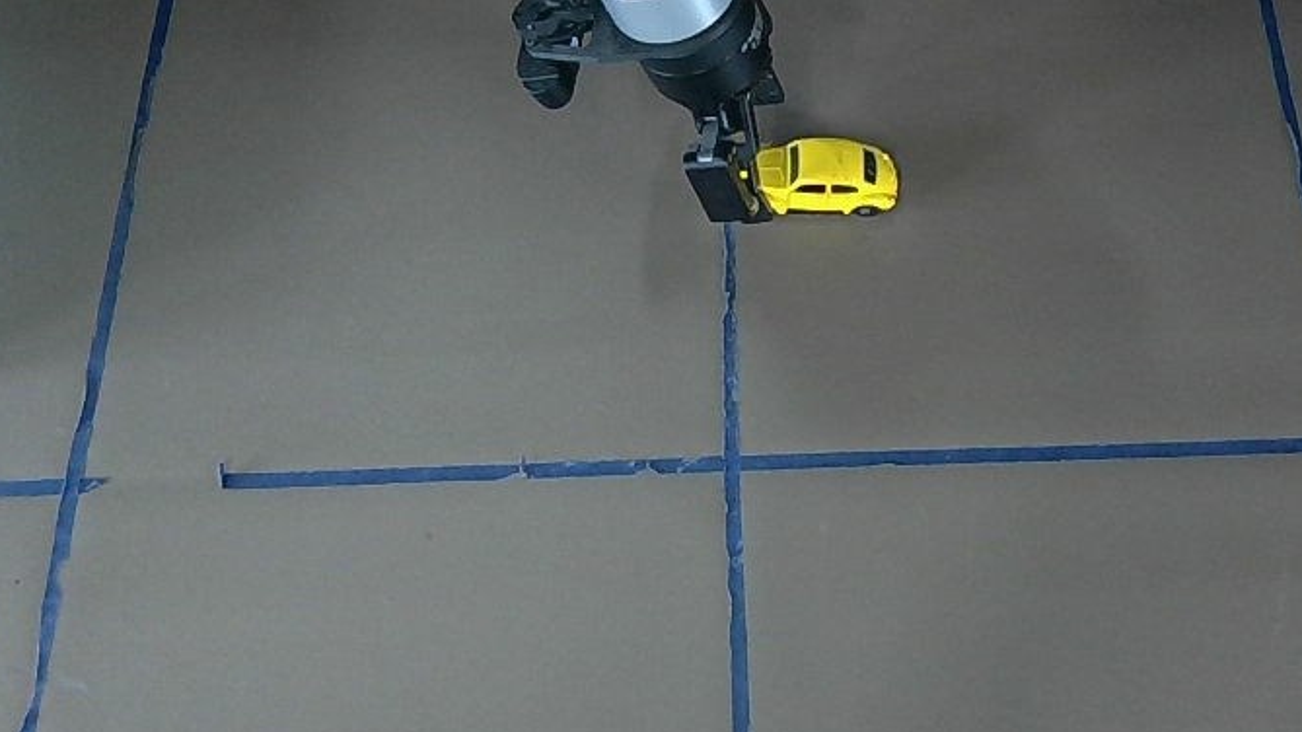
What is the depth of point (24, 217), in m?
0.88
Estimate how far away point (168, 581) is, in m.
0.79
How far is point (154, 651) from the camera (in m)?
0.78
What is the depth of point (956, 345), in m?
0.87
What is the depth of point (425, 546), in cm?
80.5
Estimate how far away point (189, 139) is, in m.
0.92
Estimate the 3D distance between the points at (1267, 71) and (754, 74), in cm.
41.3
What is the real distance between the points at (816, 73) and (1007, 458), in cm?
30.7
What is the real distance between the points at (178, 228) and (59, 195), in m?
0.08
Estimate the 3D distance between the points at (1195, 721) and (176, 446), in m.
0.63
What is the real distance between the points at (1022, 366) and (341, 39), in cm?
52.9
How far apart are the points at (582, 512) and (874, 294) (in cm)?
23.3
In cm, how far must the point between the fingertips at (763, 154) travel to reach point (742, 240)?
5.8
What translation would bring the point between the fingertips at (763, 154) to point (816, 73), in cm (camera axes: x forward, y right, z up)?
6.2, 3.4, 6.5
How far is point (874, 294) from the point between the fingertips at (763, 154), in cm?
11.9
